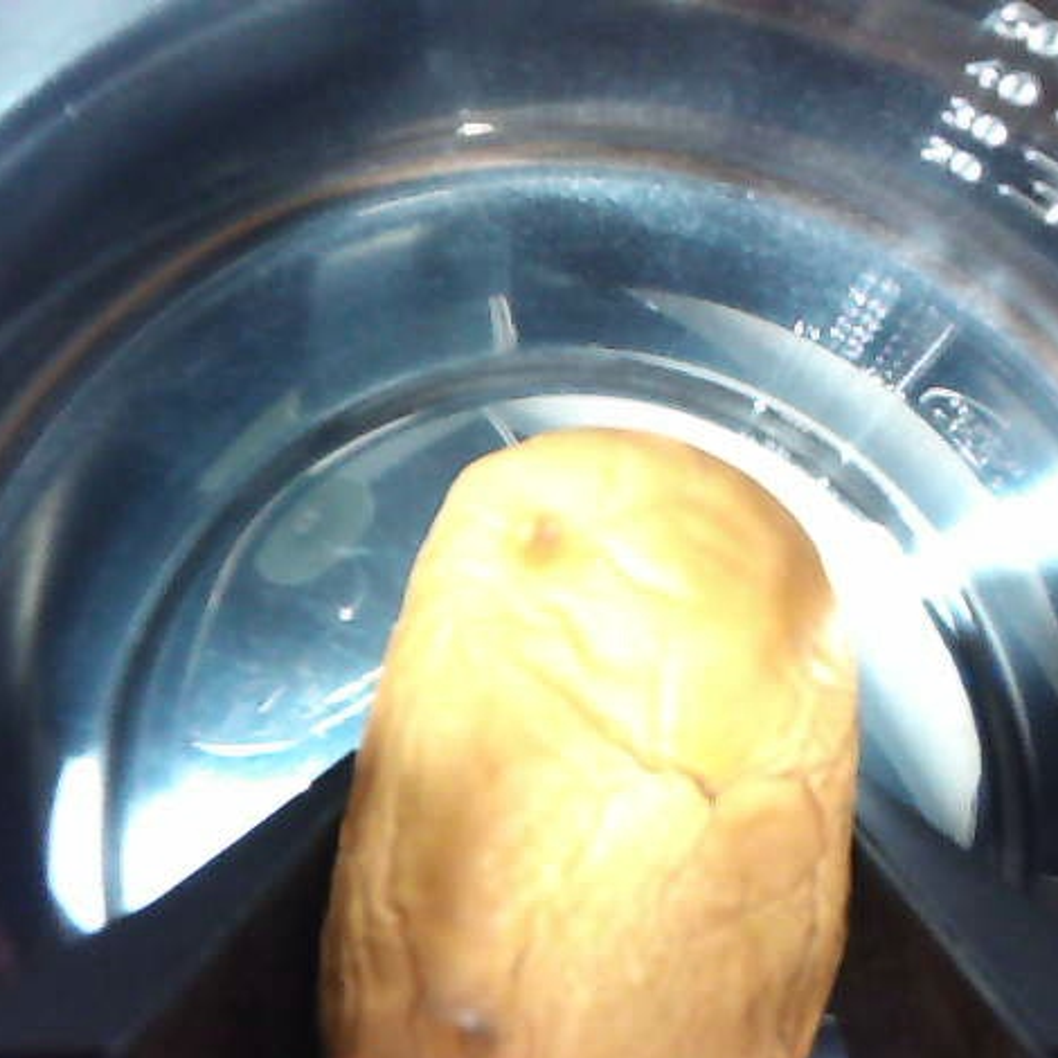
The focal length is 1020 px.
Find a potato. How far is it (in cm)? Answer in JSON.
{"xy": [595, 764], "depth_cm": 8.1}
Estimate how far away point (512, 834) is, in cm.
7.9
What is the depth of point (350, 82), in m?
0.120
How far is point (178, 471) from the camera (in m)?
0.145
